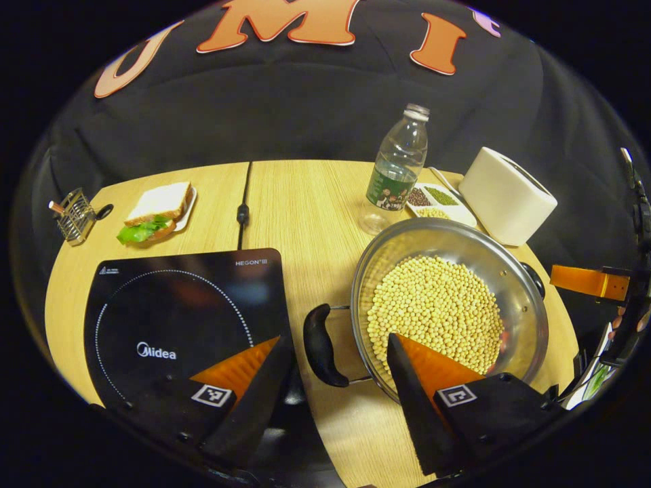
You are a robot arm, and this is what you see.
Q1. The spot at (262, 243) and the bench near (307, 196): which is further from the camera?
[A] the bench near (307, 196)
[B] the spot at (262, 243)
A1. A

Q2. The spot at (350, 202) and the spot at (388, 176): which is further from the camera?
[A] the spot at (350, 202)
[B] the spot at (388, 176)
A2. A

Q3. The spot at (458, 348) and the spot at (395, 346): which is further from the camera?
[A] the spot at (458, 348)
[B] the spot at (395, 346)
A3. A

